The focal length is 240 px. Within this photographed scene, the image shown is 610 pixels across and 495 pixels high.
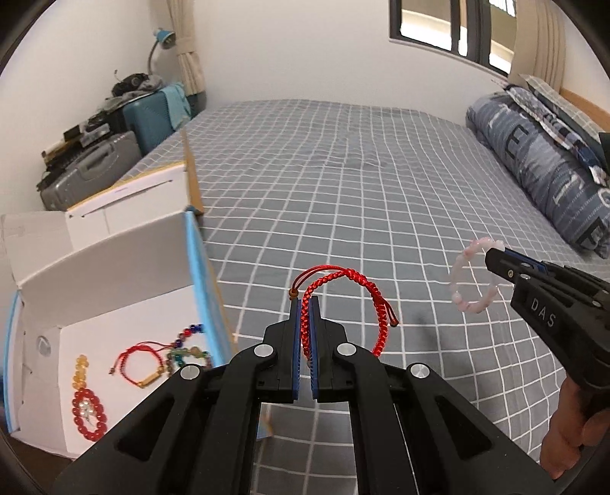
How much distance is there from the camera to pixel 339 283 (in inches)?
12.34

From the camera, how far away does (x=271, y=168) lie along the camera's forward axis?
584mm

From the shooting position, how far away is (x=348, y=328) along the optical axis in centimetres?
26.7

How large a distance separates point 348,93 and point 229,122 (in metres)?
0.583

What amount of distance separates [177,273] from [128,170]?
30.31 inches

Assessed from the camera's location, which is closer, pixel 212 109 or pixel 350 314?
pixel 350 314

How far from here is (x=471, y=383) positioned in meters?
0.196

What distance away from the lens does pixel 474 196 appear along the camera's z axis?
20.31 inches

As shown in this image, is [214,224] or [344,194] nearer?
[214,224]

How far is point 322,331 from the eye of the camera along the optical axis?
0.293 feet

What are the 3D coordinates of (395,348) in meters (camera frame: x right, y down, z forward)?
(0.108, 0.115, 0.245)

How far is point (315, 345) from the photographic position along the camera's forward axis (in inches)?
3.26

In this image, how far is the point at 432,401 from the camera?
4.8cm

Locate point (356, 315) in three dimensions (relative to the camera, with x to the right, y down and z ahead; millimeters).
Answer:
(65, 81, 279)

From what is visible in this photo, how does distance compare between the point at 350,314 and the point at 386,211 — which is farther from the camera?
the point at 386,211

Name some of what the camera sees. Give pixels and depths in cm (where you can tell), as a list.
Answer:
- open white box (114, 305): 25.7 cm
- red braided cord bracelet (343, 280)
- rolled blue quilt (545, 168)
- grey checked bed sheet (362, 183): 52.9 cm

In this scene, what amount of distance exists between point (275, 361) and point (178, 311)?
25.9cm

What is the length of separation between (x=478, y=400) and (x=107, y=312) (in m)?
0.525
